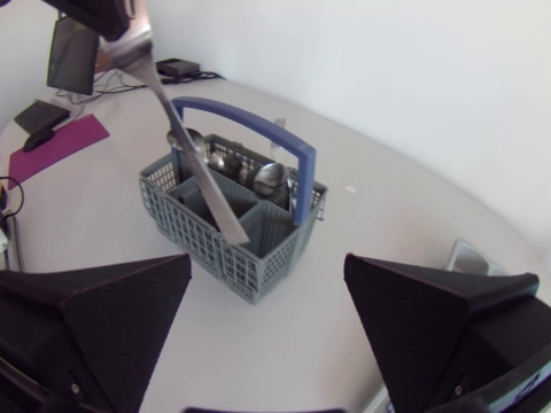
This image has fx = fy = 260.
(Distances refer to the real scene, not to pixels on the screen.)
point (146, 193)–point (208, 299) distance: 17 cm
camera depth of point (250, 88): 93 cm
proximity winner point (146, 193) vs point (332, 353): point (332, 353)
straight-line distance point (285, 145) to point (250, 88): 81 cm
